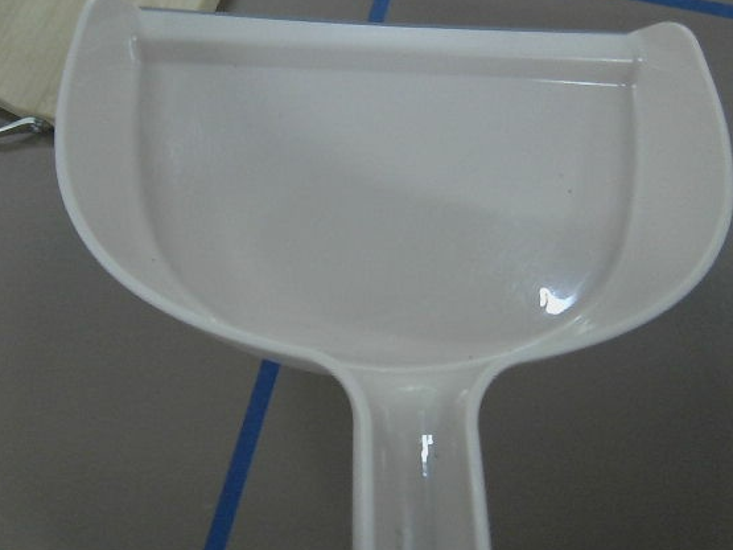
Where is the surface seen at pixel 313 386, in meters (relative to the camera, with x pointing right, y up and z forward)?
(-0.028, -0.059, 0.324)

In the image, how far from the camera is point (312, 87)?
248mm

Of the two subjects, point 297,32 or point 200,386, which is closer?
point 297,32

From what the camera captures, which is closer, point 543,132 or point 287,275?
point 287,275

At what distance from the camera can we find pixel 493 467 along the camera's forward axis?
1.010 feet

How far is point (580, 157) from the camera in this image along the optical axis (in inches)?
9.47

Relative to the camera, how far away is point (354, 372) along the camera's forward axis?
15.3 centimetres

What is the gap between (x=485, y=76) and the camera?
0.823ft

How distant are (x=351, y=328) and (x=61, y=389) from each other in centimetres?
20.4

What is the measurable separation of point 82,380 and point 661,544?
0.308 m

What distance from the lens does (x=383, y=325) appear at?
0.213 meters

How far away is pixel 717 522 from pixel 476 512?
229 millimetres

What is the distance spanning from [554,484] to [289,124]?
21.4 cm

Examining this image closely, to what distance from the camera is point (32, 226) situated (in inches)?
14.22

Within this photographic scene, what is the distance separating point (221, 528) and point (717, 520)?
0.803 ft

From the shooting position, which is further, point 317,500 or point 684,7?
point 684,7

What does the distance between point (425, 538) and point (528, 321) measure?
0.097 metres

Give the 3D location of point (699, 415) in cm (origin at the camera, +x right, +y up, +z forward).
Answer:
(17.0, -7.2, 31.0)

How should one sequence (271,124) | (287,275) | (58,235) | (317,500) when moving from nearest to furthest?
(287,275) → (271,124) → (317,500) → (58,235)

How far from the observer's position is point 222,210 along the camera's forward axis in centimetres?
22.8

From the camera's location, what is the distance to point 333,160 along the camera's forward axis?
0.238 meters

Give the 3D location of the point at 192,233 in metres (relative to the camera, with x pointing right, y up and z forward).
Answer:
(-0.063, 0.015, 0.222)

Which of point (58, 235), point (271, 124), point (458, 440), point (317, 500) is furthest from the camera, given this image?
point (58, 235)
